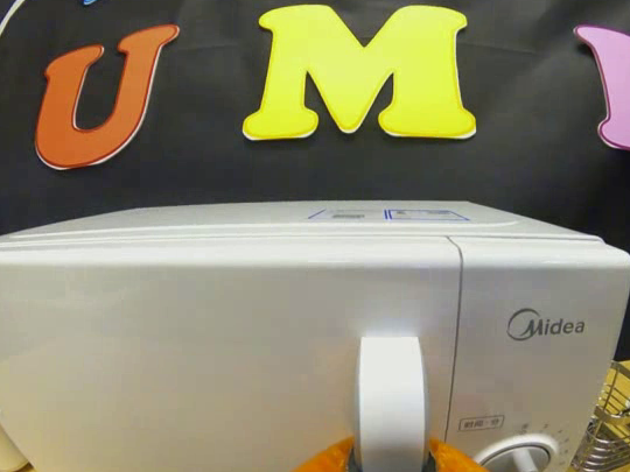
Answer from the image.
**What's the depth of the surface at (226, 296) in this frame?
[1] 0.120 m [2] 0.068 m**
[1]

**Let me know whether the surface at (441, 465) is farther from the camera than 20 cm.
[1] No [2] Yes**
[1]

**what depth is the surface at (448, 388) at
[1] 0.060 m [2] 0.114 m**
[2]

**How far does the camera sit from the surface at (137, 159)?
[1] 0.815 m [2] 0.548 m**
[2]

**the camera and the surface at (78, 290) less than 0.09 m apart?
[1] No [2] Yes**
[1]

